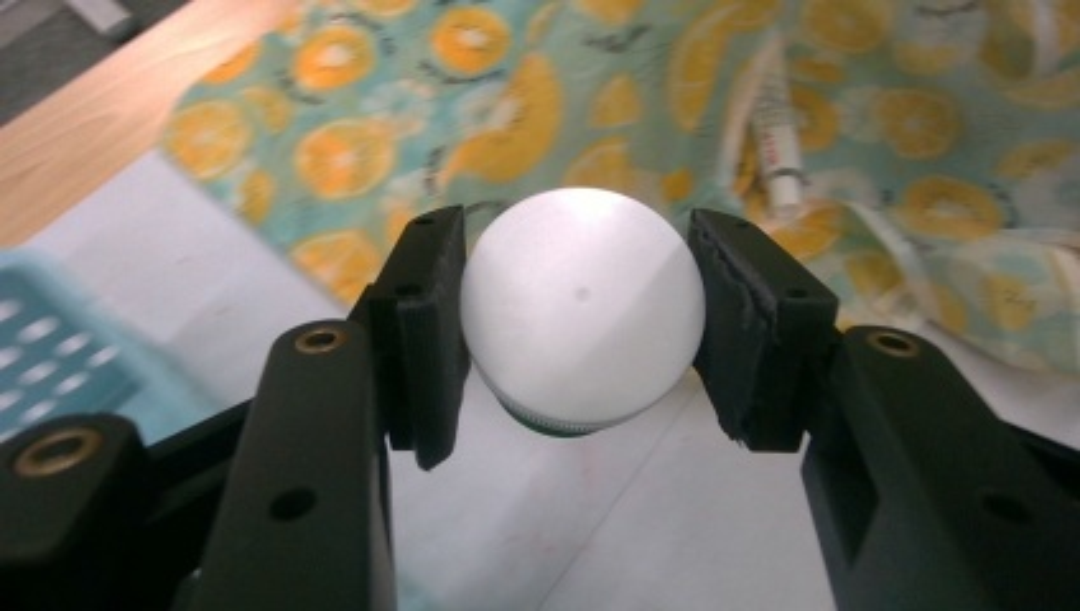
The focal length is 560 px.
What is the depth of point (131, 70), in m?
0.338
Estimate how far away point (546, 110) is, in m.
0.193
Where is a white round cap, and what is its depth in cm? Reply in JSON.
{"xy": [582, 294], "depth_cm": 8.0}
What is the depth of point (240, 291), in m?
0.265
